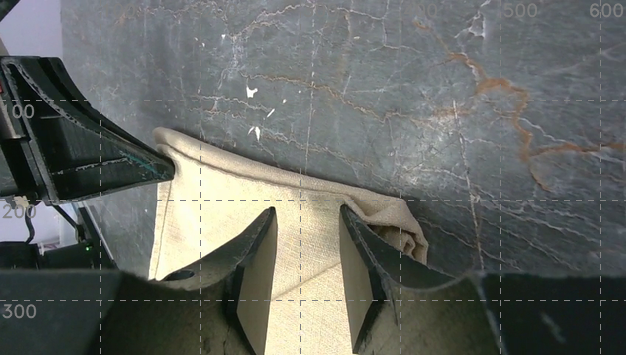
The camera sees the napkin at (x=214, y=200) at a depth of 231 millimetres.
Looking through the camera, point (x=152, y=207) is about 334 millimetres away.
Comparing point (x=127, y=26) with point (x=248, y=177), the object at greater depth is point (x=127, y=26).
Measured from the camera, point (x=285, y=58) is 172 millimetres away.
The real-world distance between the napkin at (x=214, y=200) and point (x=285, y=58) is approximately 115 millimetres.
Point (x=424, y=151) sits 126 millimetres from the camera.
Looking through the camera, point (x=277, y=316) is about 195 millimetres away.
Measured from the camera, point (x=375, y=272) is 77 millimetres away.
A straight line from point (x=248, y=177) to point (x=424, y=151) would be 113 millimetres long.
